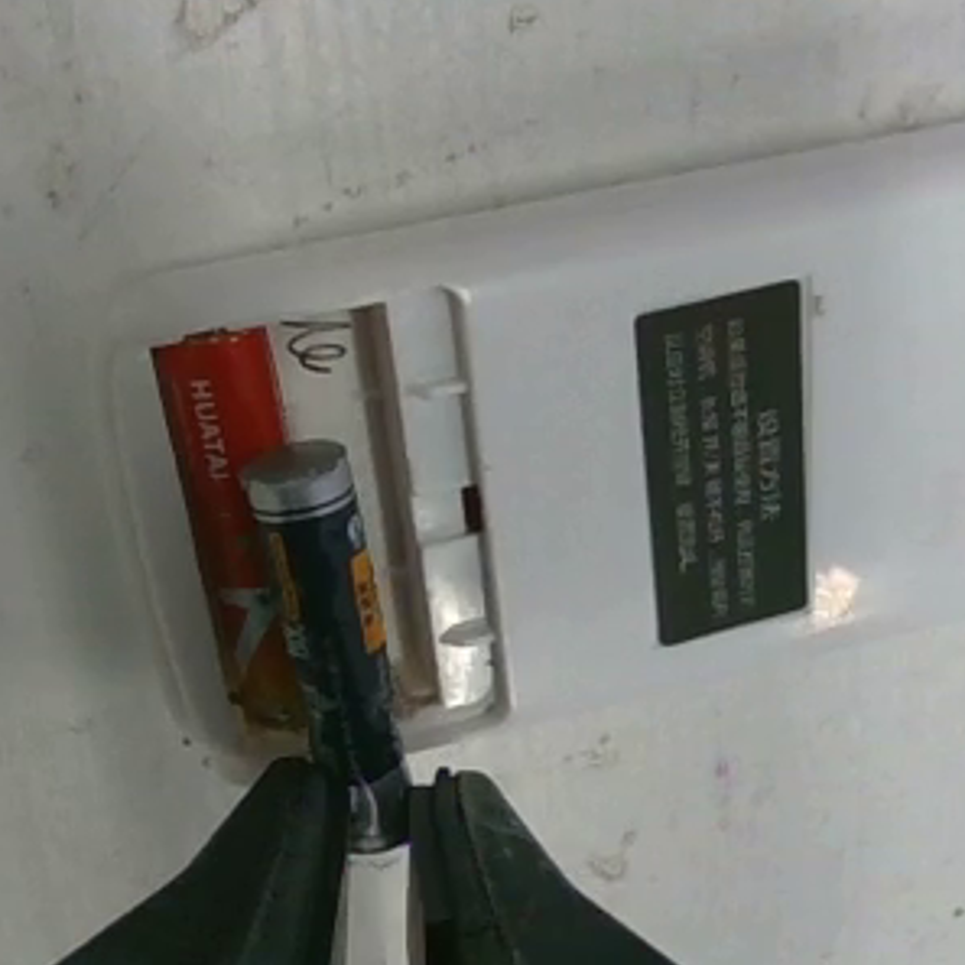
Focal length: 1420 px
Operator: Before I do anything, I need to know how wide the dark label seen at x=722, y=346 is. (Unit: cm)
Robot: 1.6 centimeters.
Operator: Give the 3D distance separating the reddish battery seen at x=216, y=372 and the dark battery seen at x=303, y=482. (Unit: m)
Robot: 0.014 meters.
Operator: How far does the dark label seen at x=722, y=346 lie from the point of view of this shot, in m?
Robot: 0.136 meters.
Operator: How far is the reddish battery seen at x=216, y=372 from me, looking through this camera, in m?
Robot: 0.129 meters.
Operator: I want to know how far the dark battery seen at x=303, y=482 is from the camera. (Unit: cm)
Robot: 12.6 centimeters.
